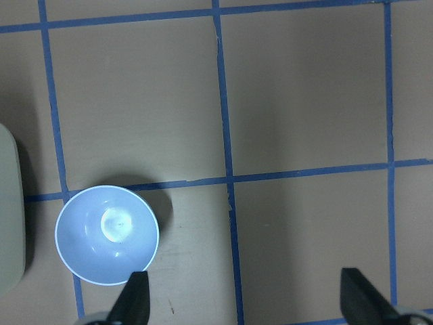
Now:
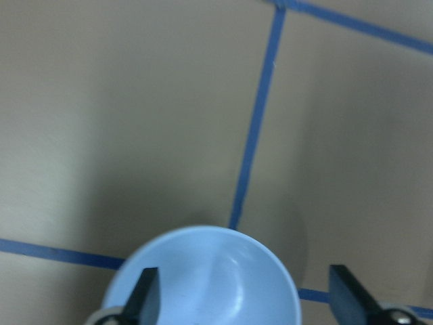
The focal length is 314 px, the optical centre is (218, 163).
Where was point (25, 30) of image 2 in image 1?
[249, 63]
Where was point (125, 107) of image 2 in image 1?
[310, 87]
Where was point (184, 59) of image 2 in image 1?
[334, 49]
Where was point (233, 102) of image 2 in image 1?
[368, 64]
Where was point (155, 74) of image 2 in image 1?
[321, 63]
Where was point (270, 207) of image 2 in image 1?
[405, 117]
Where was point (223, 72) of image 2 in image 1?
[357, 49]
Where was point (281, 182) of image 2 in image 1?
[408, 101]
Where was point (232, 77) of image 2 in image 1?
[363, 50]
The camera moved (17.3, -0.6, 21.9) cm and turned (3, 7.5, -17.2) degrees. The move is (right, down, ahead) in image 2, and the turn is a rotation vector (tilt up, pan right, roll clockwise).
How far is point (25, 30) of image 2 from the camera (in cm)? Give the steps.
In image 1: (249, 63)
Lens distortion: small
Without the rotation = (249, 63) rotated by (-3, -7.5, 17.2) degrees = (233, 89)
Disparity in x = 233 − 25 = 208 px
Pixels from centre = 233 − 218 = 15 px
Depth = (focal length × move right − pixels from centre × move ahead) / disparity = (314 × 17.3 − 15 × 21.9) / 208 = (5432.2 − 328.5) / 208 = 5103.7 / 208 = 24.5 cm
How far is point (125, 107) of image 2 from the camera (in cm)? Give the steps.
In image 1: (310, 87)
Lens distortion: small
Without the rotation = (310, 87) rotated by (-3, -7.5, 17.2) degrees = (282, 129)
Disparity in x = 282 − 125 = 157 px
Pixels from centre = 282 − 218 = 64 px
Depth = (focal length × move right − pixels from centre × move ahead) / disparity = (314 × 17.3 − 64 × 21.9) / 157 = (5432.2 − 1401.6) / 157 = 4030.6 / 157 = 25.7 cm
